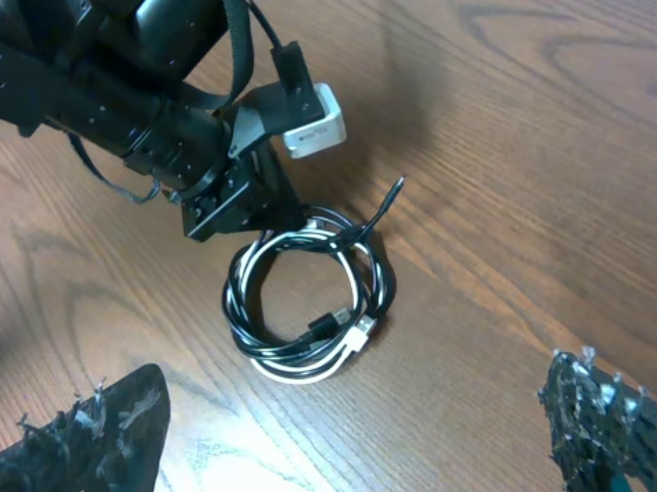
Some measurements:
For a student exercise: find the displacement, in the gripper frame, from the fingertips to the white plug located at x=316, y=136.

20 mm left; 15 mm up; 223 mm forward

